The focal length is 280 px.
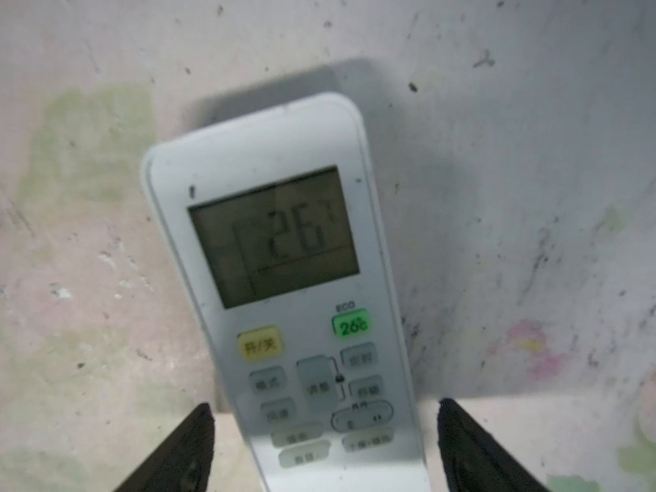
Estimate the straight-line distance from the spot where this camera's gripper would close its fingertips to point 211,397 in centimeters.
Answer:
4.0

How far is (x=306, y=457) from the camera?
0.283 feet

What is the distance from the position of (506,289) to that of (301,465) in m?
0.087

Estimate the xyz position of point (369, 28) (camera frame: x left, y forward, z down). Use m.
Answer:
(-0.011, 0.076, -0.054)

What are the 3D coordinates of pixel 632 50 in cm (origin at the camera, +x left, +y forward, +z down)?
(-8.3, 8.0, -5.0)

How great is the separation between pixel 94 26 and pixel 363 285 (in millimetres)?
94

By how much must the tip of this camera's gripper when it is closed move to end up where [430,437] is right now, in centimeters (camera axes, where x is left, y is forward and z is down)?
(-4.3, 1.4, 1.6)

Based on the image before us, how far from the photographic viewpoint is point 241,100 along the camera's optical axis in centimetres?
7.8

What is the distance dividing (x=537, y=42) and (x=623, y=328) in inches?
3.74

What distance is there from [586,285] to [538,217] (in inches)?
1.21

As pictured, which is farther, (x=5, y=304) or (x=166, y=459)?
(x=5, y=304)

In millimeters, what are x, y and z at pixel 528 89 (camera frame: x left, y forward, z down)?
(-56, 81, -41)

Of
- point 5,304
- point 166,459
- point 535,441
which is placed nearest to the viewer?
point 166,459

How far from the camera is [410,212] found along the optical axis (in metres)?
0.087

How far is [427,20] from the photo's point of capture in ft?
0.250

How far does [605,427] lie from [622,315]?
0.047 meters

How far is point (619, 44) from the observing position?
0.080 metres

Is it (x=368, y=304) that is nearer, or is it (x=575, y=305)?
(x=368, y=304)

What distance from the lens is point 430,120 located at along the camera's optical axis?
8.1cm

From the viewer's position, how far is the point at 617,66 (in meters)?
0.081

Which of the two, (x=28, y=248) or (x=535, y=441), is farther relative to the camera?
(x=535, y=441)

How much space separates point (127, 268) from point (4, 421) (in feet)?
0.249

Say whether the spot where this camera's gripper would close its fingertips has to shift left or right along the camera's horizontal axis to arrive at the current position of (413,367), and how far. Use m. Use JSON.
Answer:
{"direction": "right", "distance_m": 0.034}

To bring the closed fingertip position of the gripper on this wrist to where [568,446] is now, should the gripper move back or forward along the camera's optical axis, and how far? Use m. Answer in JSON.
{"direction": "forward", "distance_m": 0.018}

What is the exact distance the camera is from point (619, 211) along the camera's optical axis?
0.090 m

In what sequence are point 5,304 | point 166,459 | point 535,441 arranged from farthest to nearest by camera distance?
point 535,441
point 5,304
point 166,459

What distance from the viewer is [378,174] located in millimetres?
84
